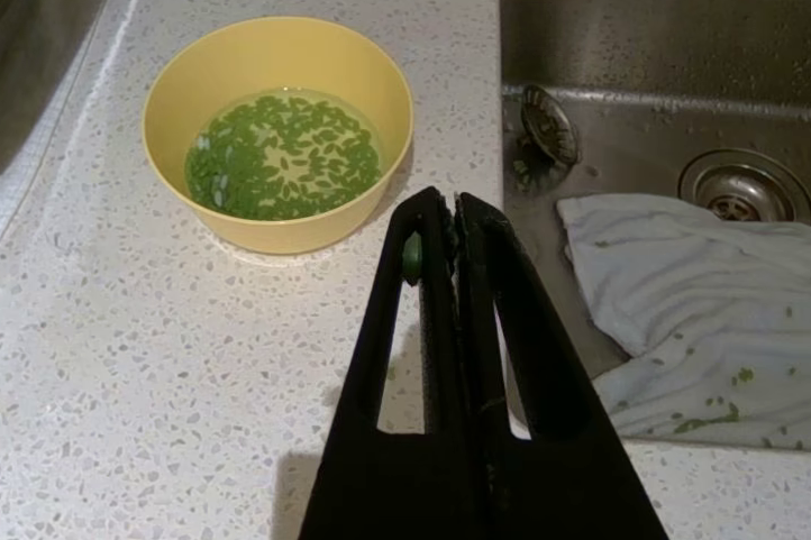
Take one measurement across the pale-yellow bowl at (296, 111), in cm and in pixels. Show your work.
Physical span ≈ 10.6 cm
Edges: (195, 213), (368, 40)
Span in pixels = √((368 − 195)² + (213 − 40)²) = 245 px
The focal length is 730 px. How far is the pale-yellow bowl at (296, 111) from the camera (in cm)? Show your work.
Depth = focal length × physical span / span in pixels = 730 × 10.6 / 245 = 31.6 cm
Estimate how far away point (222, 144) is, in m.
0.328
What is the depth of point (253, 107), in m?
0.331
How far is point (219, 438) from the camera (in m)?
0.273
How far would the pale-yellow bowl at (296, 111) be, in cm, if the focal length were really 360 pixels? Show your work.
Depth = focal length × physical span / span in pixels = 360 × 10.6 / 245 = 15.6 cm
